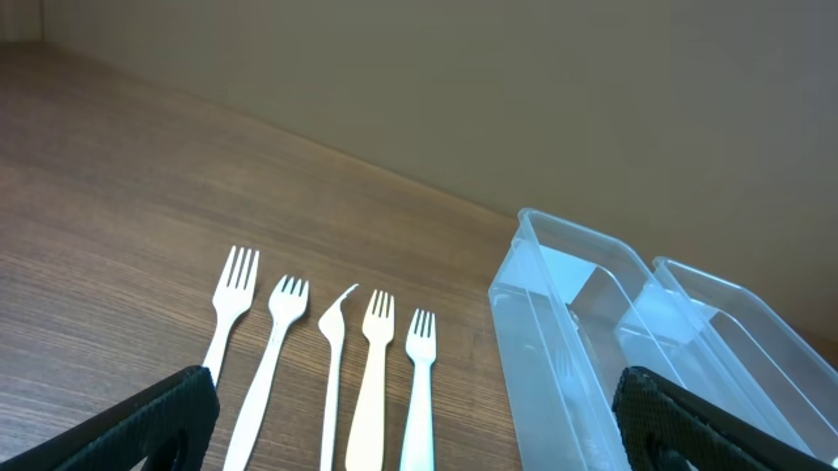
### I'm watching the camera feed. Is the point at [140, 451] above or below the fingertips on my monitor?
Below

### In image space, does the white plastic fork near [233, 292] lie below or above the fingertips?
Above

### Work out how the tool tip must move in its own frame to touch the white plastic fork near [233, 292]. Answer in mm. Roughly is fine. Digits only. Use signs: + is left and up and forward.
142, -108, 200

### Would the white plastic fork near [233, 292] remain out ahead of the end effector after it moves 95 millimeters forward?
Yes

